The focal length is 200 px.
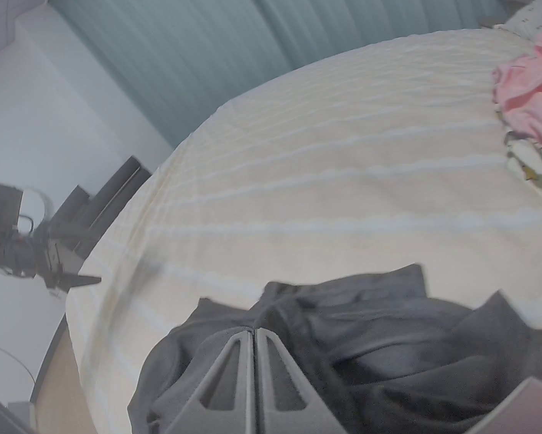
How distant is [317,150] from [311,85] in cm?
42.7

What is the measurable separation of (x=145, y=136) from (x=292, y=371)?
8.458ft

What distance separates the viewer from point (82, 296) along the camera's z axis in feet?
1.30

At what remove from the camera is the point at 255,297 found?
18.2 centimetres

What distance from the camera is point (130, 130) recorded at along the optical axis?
1804 millimetres

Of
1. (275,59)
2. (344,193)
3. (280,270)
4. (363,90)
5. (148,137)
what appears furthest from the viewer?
(148,137)

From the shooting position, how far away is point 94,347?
0.23 metres

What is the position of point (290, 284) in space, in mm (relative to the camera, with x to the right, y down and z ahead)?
(18, 59, 167)

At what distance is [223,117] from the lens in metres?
0.87

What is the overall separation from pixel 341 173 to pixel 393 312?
171 millimetres

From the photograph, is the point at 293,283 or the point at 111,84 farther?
the point at 111,84

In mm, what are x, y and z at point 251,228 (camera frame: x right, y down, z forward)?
(-24, 15, 251)

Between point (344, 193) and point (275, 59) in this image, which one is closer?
point (344, 193)

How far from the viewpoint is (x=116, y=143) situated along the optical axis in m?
1.74

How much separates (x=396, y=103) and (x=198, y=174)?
459mm

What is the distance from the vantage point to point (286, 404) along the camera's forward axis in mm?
44

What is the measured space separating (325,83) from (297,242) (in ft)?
1.80

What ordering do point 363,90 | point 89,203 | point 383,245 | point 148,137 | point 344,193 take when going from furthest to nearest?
point 148,137 → point 89,203 → point 363,90 → point 344,193 → point 383,245

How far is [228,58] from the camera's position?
4.130 feet

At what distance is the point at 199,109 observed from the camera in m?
1.72

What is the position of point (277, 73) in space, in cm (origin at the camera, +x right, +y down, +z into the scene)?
(7.0, -102.3, 125.9)

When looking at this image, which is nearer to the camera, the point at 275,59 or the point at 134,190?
the point at 275,59

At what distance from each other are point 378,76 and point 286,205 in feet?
1.42
